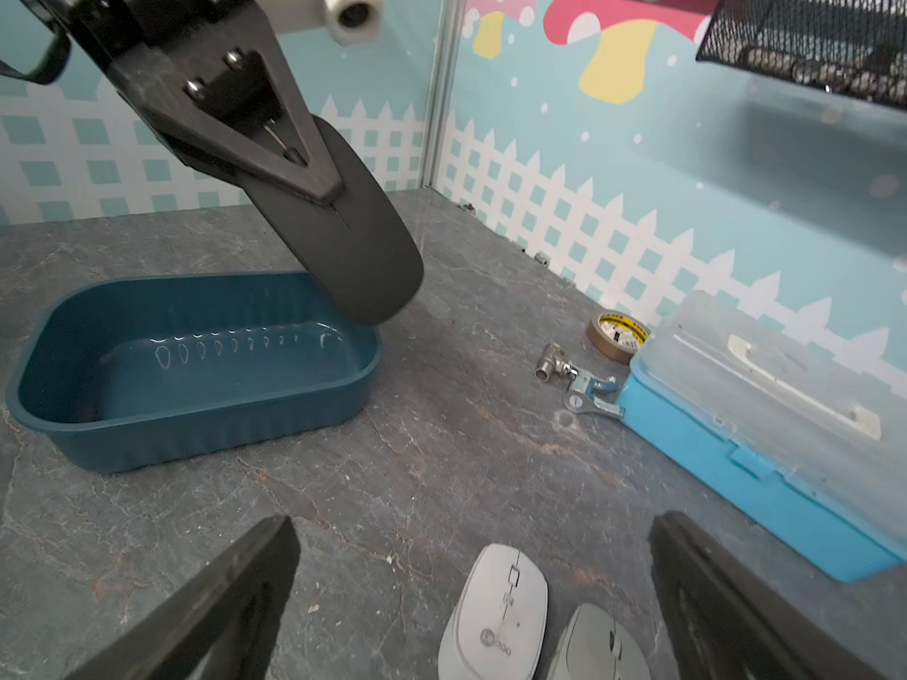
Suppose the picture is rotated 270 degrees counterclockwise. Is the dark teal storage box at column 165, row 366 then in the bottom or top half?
Top
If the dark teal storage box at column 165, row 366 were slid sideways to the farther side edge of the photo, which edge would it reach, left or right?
Right
